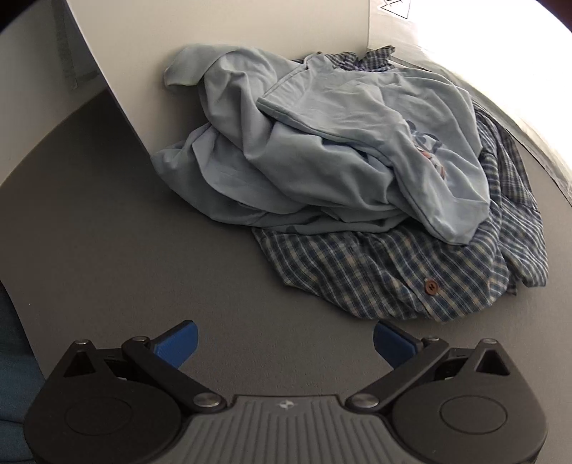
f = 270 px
Question: The spot at pixel (365, 66): less than 45 centimeters from camera?
Answer: Yes.

Question: The spot at pixel (292, 381): less than 44 centimeters from camera?
Answer: Yes.

Question: The spot at pixel (93, 206): less than 50 centimeters from camera?
Answer: Yes.

Question: The spot at pixel (220, 277): less than 10 centimeters from camera?
Answer: No.

Question: The spot at pixel (188, 215): less than 10 centimeters from camera?
Answer: No.

